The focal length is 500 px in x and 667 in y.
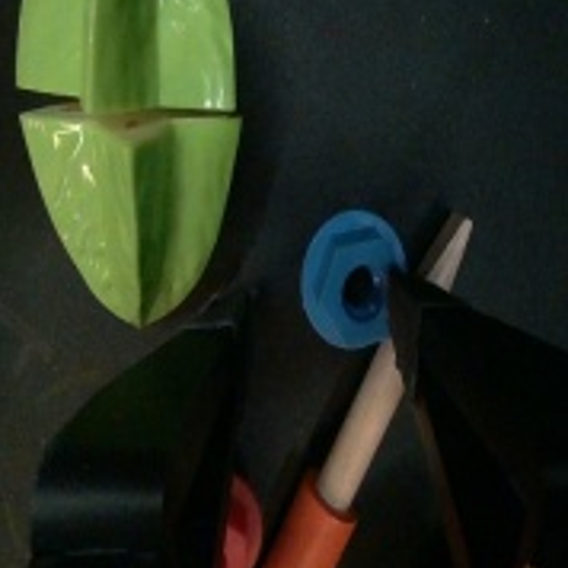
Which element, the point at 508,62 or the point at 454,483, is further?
the point at 508,62

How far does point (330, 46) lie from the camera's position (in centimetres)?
14.4

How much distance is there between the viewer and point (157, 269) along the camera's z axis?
0.122m

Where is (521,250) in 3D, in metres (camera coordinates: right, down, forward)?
(0.075, -0.008, 0.156)

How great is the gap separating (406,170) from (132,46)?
85 millimetres

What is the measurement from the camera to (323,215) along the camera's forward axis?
151 millimetres

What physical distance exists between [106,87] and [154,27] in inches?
0.62

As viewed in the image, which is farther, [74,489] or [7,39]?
[7,39]

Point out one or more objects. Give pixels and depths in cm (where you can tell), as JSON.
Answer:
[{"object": "blue nut", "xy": [355, 272]}, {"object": "orange-handled screwdriver", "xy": [365, 441], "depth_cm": 15.2}, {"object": "green star fruit", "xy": [122, 106], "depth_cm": 10.2}]

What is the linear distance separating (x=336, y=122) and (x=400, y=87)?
0.021 m

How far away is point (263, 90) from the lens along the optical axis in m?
0.145

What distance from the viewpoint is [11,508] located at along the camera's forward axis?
0.159 m

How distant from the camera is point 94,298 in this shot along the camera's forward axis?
0.151 m

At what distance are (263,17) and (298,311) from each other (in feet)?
0.217

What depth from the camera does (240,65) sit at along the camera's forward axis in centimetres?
14.3

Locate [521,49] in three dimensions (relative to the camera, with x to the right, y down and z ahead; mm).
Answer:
(72, -53, 146)

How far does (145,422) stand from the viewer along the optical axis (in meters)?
0.081

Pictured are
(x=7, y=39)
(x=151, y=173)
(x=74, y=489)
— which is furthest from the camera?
(x=7, y=39)
